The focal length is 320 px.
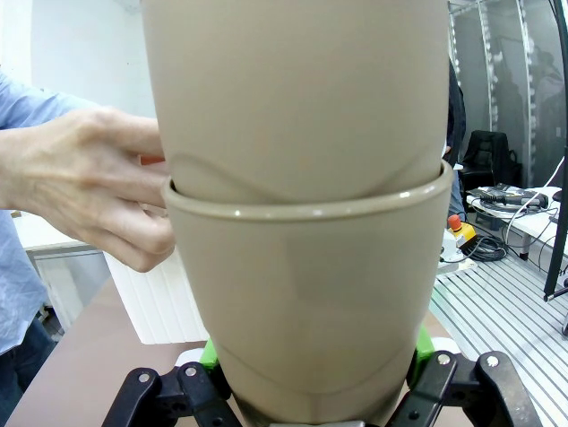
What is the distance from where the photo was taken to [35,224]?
1.093 metres

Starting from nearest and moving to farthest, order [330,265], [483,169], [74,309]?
[330,265]
[74,309]
[483,169]

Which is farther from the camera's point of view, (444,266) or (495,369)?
(444,266)

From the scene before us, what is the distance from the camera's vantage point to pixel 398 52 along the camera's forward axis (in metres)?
0.051

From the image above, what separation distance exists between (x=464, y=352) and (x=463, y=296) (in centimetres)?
20.2

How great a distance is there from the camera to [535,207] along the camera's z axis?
86.7 centimetres

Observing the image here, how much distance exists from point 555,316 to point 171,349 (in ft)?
2.462

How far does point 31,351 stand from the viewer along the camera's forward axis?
1.649 ft

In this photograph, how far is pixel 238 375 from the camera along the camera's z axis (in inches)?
3.44

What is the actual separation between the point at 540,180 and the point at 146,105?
13.039 ft

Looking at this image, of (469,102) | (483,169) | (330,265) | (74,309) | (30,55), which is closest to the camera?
(330,265)

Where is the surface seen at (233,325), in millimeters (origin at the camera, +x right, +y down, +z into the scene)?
(-13, 28, 76)

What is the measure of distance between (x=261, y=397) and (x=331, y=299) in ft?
0.151

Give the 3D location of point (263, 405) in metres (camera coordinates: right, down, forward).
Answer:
(-0.006, 0.060, 0.089)

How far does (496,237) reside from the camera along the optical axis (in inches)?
34.96

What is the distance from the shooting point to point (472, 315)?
1.943 feet

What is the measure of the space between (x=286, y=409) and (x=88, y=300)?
7.519 feet

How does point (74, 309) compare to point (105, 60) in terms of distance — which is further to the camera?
point (105, 60)

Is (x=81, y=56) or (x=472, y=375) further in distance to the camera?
(x=81, y=56)

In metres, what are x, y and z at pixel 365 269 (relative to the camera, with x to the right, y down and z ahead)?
(0.017, 0.011, 0.065)

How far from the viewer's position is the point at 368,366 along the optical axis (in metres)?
0.079

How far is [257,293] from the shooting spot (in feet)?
0.224

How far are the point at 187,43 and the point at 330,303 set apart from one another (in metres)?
0.060
